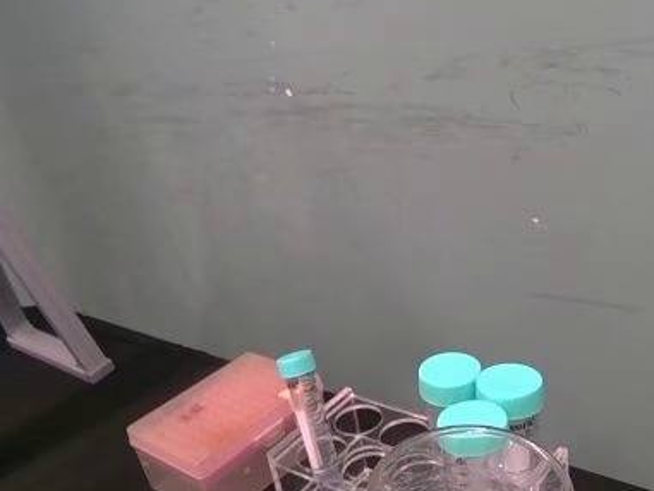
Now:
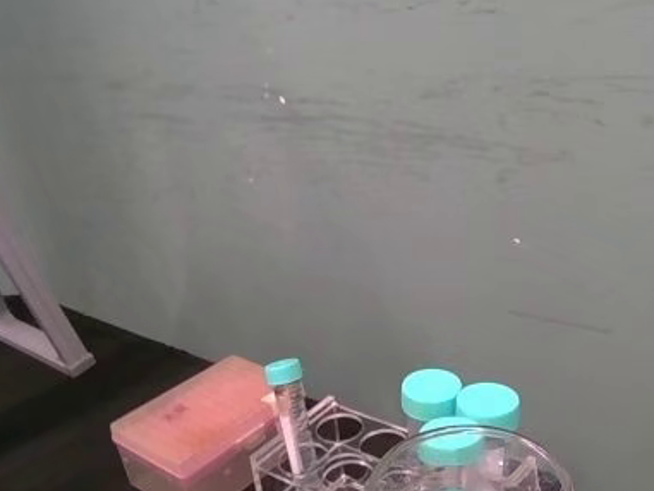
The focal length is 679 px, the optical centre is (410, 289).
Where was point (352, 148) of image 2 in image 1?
[361, 136]
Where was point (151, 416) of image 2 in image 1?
[168, 418]
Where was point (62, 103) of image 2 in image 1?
[71, 112]
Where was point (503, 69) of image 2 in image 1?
[511, 43]
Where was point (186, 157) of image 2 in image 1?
[196, 157]
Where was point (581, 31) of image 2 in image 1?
out of view
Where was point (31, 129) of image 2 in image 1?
[43, 140]
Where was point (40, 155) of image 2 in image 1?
[53, 165]
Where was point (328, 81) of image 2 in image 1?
[333, 69]
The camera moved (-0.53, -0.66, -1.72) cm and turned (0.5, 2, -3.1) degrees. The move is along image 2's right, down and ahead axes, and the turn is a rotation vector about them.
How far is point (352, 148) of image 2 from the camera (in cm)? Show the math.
Match in image 1: (361, 136)
Lens distortion: small
Without the rotation = (361, 136) rotated by (-0.5, -2, 3.1) degrees = (345, 139)
Shift in y = 139 - 148 = -9 px, too small to triangulate
Depth ≈ 81.2 cm
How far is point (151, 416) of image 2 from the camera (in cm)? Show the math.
Match in image 1: (168, 418)
Lens distortion: small
Without the rotation = (168, 418) rotated by (-0.5, -2, 3.1) degrees = (134, 412)
Shift in x = 134 - 151 = -17 px
Pixels from centre = 134 - 410 = -276 px
Depth = (focal length × move right - pixels from centre × move ahead) / shift = (679 × (-0.53) - (-276) × (-1.72)) / (-17) = (-359.87 - 474.72) / (-17) = -834.59 / (-17) = 49.1 cm
